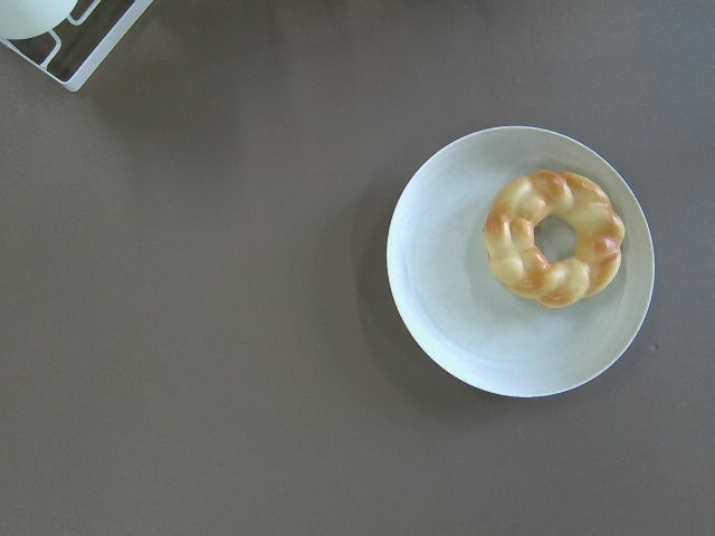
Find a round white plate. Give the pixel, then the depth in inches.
[469, 303], 15.1 inches
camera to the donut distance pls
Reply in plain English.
It's 15.5 inches away.
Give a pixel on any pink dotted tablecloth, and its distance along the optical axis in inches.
I'd need a view that shows the pink dotted tablecloth, and this one doesn't.
